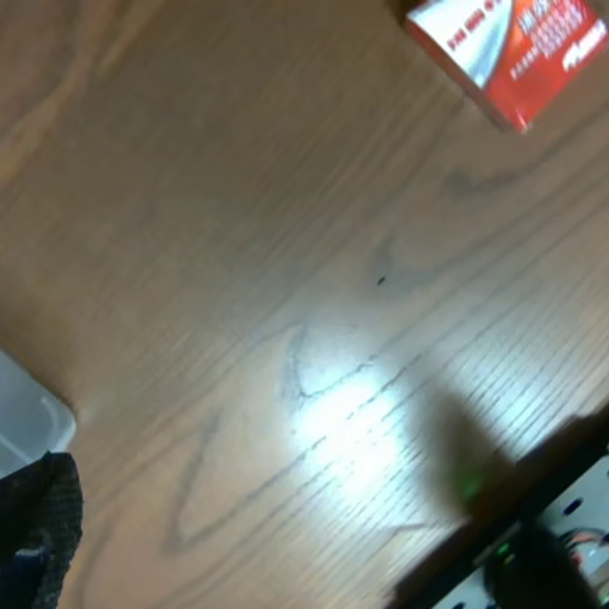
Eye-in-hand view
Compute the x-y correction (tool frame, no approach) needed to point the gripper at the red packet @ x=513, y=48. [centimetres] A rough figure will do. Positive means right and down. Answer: 8, -7
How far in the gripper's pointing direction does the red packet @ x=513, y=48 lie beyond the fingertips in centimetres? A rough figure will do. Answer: 24
